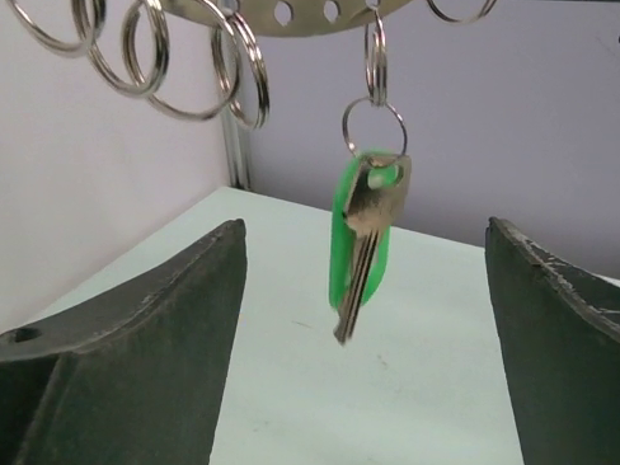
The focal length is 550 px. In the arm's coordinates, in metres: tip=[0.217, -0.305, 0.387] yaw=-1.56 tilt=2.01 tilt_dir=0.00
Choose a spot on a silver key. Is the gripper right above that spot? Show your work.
Silver key: at (374, 202)
Going straight down, the gripper lands at: (366, 234)
Error right in the picture ≈ 0.002 m
Error up in the picture ≈ -0.009 m, after correcting for the viewing angle (in raw pixels, the point is above the landing spot)
Picture right, in the arm's axes = (cos(yaw), sin(yaw)) = (cos(-1.56), sin(-1.56)) = (0.011, -1.000)
Picture up, in the arm's axes = (-sin(yaw), cos(yaw)) = (1.000, 0.011)
Move = error right × picture right + error up × picture up = 0.002 × (0.011, -1.000) + (-0.009) × (1.000, 0.011) = (-0.009, -0.002) m
Target = tip + move = (0.217, -0.305) + (-0.009, -0.002) = (0.208, -0.307) m
Length of the move = √((-0.009)² + (-0.002)²) = 0.009 m
Lined up (within 0.02 m)? 0.009 < 0.02, so yes
